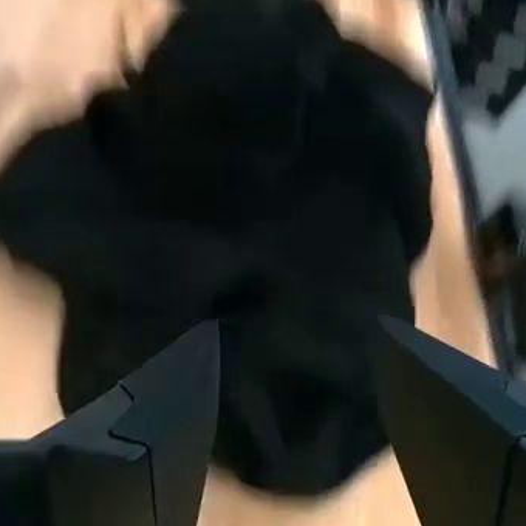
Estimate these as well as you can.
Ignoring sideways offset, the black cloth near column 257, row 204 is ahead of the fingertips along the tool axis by 202 millimetres.
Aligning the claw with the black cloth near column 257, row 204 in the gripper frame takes 4 millimetres left and 20 millimetres down.
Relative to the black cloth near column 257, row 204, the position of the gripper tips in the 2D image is lower.
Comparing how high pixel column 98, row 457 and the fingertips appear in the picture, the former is lower.
